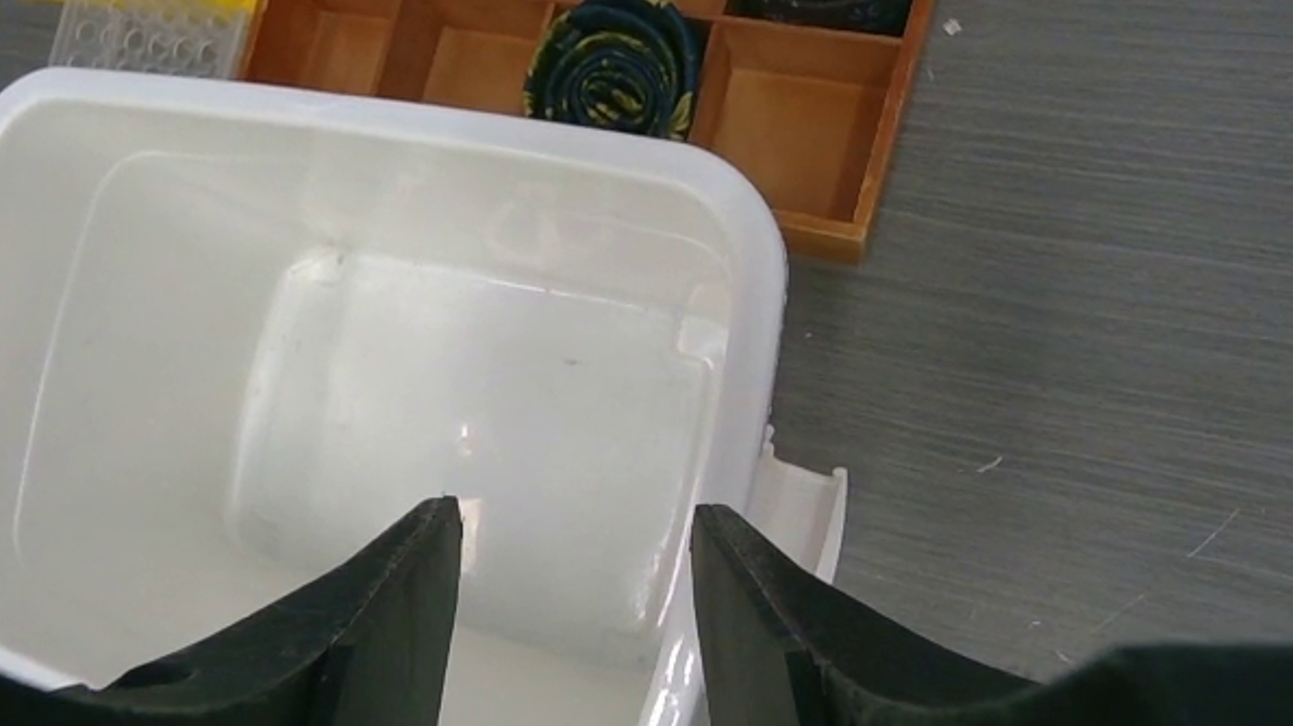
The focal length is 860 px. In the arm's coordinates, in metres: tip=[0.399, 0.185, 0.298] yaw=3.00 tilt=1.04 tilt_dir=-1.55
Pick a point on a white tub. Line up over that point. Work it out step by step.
White tub: at (166, 257)
Spot straight below the gripper: (737, 532)
Offset right in the image ≈ -0.270 m
Offset up in the image ≈ 0.136 m
Image right, in the arm's axes = (cos(yaw), sin(yaw)) = (cos(3.00), sin(3.00)) = (-0.990, 0.141)
Image up, in the arm's axes = (-sin(yaw), cos(yaw)) = (-0.141, -0.990)
Move = offset right × image right + offset up × image up = -0.270 × (-0.990, 0.141) + 0.136 × (-0.141, -0.990) = (0.248, -0.173) m
New position = tip + move = (0.399, 0.185) + (0.248, -0.173) = (0.647, 0.012) m
Distance to move = √(0.248² + (-0.173)²) = 0.302 m
Lined up already (within 0.02 m)? 0.302 ≥ 0.02, so no
